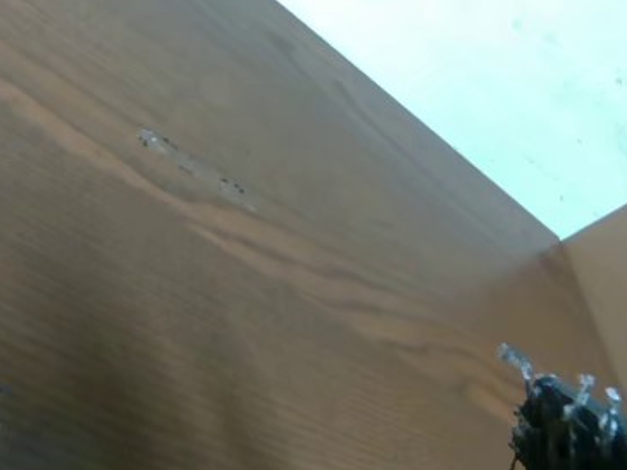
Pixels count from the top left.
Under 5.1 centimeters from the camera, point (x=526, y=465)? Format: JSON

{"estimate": false}

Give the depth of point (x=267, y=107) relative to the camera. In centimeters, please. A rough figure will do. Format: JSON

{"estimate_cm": 42}

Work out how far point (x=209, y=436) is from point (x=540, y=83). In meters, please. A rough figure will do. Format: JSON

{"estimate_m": 0.54}

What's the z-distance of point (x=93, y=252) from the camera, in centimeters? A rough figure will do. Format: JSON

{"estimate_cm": 23}

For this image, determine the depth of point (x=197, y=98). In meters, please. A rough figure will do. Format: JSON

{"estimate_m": 0.36}

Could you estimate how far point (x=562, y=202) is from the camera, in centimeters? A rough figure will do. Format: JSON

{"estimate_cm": 73}

